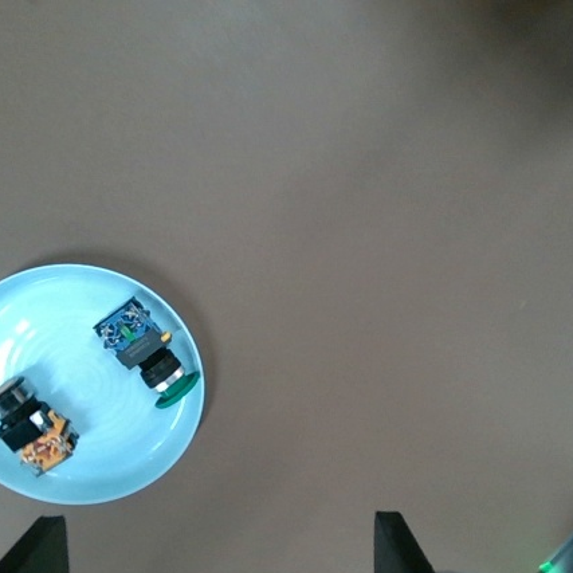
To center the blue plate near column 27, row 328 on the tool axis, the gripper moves 16 cm left and 4 cm up.
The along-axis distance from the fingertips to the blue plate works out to 22 cm.
